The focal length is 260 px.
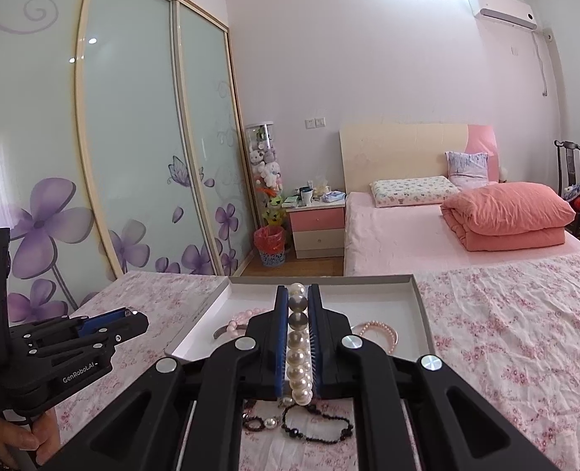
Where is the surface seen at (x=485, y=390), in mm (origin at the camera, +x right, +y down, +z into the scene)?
(208, 170, 179)

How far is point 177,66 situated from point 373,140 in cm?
162.0

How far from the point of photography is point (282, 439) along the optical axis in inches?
7.67

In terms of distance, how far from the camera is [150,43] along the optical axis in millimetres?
1034

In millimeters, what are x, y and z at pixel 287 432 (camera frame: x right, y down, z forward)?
(-5, 197, 202)

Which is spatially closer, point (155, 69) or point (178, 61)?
point (155, 69)

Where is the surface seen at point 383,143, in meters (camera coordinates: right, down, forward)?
(0.779, -0.770, 1.967)

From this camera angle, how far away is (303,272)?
6.473 feet

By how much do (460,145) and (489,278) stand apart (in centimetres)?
201.2

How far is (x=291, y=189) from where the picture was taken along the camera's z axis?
2.362m

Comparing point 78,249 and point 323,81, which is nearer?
point 78,249

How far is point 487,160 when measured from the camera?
170.9 centimetres

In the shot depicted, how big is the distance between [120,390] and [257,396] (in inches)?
13.17

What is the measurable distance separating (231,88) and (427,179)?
190.3 centimetres

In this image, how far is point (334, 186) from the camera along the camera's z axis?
2.263m

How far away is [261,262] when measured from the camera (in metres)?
2.257

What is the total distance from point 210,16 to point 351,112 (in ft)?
5.073

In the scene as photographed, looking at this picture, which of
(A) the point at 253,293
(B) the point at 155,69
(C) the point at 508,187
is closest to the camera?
(A) the point at 253,293

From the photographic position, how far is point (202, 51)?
1552mm

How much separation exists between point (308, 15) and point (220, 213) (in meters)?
1.964

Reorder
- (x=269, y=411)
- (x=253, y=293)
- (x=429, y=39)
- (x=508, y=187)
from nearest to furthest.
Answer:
(x=269, y=411) < (x=253, y=293) < (x=508, y=187) < (x=429, y=39)

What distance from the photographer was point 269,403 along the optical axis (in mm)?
240

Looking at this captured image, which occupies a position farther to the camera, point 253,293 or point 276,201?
point 276,201
